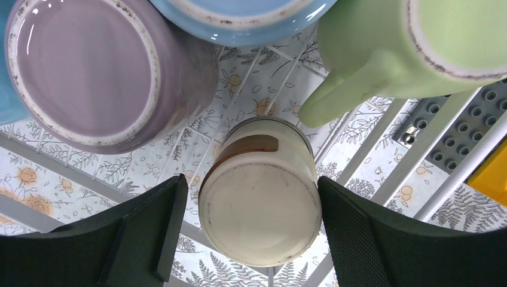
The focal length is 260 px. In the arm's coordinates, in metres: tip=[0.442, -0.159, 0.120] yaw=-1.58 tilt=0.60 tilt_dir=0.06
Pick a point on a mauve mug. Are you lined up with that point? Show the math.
Mauve mug: pixel (115, 75)
Going straight down, the gripper lands at: (251, 178)
Offset right in the image ~ -0.060 m
Offset up in the image ~ 0.057 m
Image right, in the arm's axes = (cos(yaw), sin(yaw)) = (cos(-1.58), sin(-1.58)) = (-0.009, -1.000)
Image up, in the arm's axes = (-sin(yaw), cos(yaw)) = (1.000, -0.009)
Move = offset right * image right + offset up * image up = -0.060 * (-0.009, -1.000) + 0.057 * (1.000, -0.009) = (0.058, 0.059) m
Goal = tip + move = (0.442, -0.159) + (0.058, 0.059) = (0.500, -0.100) m
Length of the move = sqrt(0.058**2 + 0.059**2) = 0.083 m
Lined up (within 0.02 m)? 0.083 >= 0.02, so no
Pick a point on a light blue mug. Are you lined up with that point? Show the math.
Light blue mug: pixel (233, 23)
Going straight down, the gripper lands at: (251, 178)
Offset right in the image ~ -0.006 m
Offset up in the image ~ 0.078 m
Image right, in the arm's axes = (cos(yaw), sin(yaw)) = (cos(-1.58), sin(-1.58)) = (-0.009, -1.000)
Image up, in the arm's axes = (-sin(yaw), cos(yaw)) = (1.000, -0.009)
Move = offset right * image right + offset up * image up = -0.006 * (-0.009, -1.000) + 0.078 * (1.000, -0.009) = (0.078, 0.005) m
Goal = tip + move = (0.442, -0.159) + (0.078, 0.005) = (0.520, -0.154) m
Length of the move = sqrt(0.078**2 + 0.005**2) = 0.078 m
Lined up (within 0.02 m)? 0.078 >= 0.02, so no
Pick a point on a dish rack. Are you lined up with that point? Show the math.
Dish rack: pixel (39, 222)
Going straight down, the gripper lands at: (251, 178)
Offset right in the image ~ -0.145 m
Offset up in the image ~ -0.039 m
Image right, in the arm's axes = (cos(yaw), sin(yaw)) = (cos(-1.58), sin(-1.58)) = (-0.009, -1.000)
Image up, in the arm's axes = (-sin(yaw), cos(yaw)) = (1.000, -0.009)
Move = offset right * image right + offset up * image up = -0.145 * (-0.009, -1.000) + (-0.039) * (1.000, -0.009) = (-0.038, 0.145) m
Goal = tip + move = (0.442, -0.159) + (-0.038, 0.145) = (0.404, -0.014) m
Length of the move = sqrt((-0.038)**2 + 0.145**2) = 0.150 m
Lined up (within 0.02 m)? 0.150 >= 0.02, so no
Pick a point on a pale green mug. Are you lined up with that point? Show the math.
Pale green mug: pixel (409, 49)
Going straight down, the gripper lands at: (251, 178)
Offset right in the image ~ 0.057 m
Offset up in the image ~ 0.068 m
Image right, in the arm's axes = (cos(yaw), sin(yaw)) = (cos(-1.58), sin(-1.58)) = (-0.009, -1.000)
Image up, in the arm's axes = (-sin(yaw), cos(yaw)) = (1.000, -0.009)
Move = offset right * image right + offset up * image up = 0.057 * (-0.009, -1.000) + 0.068 * (1.000, -0.009) = (0.067, -0.058) m
Goal = tip + move = (0.442, -0.159) + (0.067, -0.058) = (0.509, -0.217) m
Length of the move = sqrt(0.067**2 + (-0.058)**2) = 0.089 m
Lined up (within 0.02 m)? 0.089 >= 0.02, so no
